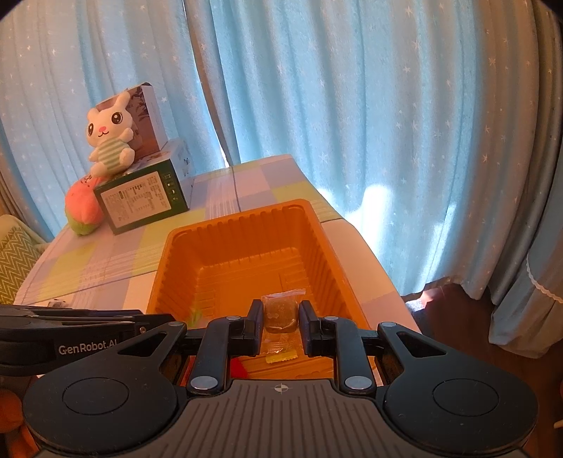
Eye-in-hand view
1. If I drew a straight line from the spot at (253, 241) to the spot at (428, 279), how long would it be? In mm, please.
995 mm.
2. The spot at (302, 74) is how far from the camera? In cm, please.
63.6 cm.
